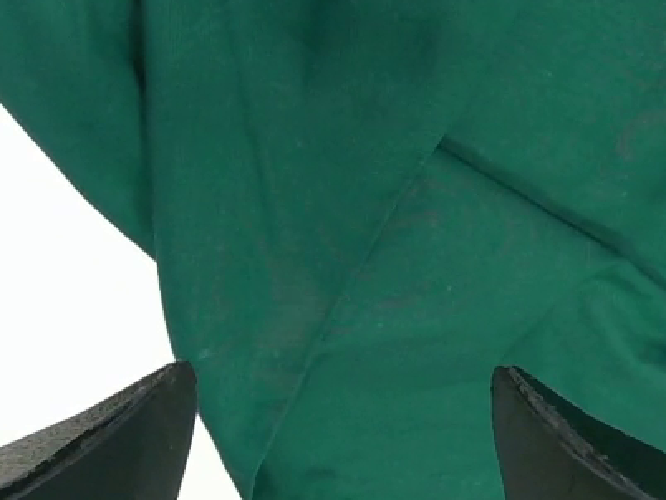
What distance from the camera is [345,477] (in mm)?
354

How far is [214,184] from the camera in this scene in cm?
22.6

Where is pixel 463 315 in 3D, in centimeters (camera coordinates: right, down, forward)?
(5.7, 2.9, 28.1)

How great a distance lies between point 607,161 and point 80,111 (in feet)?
0.65

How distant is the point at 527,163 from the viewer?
0.847 feet

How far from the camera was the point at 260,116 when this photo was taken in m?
0.22

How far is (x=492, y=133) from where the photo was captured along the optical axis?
25.0cm

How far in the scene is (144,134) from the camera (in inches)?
8.63

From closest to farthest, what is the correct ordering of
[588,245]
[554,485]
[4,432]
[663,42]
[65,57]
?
[554,485] < [65,57] < [663,42] < [588,245] < [4,432]

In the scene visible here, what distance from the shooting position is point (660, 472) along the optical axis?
80 mm

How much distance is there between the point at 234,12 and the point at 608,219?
174 millimetres

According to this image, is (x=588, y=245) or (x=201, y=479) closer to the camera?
(x=588, y=245)

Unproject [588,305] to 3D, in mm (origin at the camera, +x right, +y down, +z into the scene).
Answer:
(121, 26, 300)

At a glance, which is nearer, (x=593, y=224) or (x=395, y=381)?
(x=593, y=224)

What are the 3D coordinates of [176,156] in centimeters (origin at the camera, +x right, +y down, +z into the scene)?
(-5.1, -3.0, 21.8)

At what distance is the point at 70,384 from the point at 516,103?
227 millimetres

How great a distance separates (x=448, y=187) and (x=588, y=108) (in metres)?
0.06

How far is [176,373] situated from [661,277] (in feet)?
0.81

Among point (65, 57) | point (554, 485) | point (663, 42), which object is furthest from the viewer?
point (663, 42)

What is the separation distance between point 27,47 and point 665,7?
0.698 ft

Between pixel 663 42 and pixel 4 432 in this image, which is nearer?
pixel 663 42

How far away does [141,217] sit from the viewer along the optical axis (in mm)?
238

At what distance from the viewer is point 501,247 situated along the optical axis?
263mm
